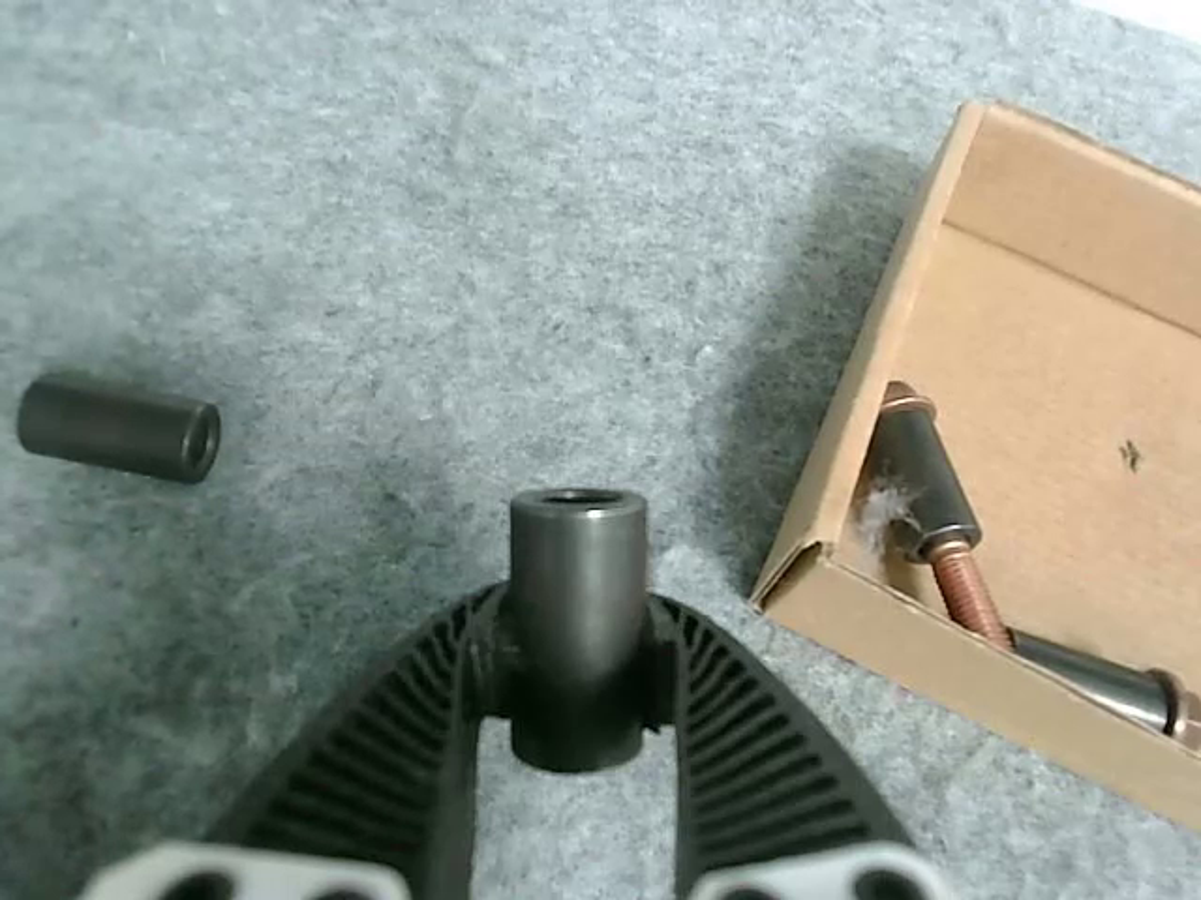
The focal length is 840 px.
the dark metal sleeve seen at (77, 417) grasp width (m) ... 0.017
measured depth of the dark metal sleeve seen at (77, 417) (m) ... 0.168
